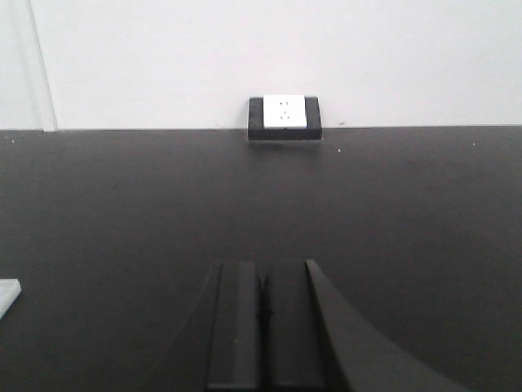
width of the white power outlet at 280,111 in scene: 83 millimetres.
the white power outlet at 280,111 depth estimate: 810 millimetres.
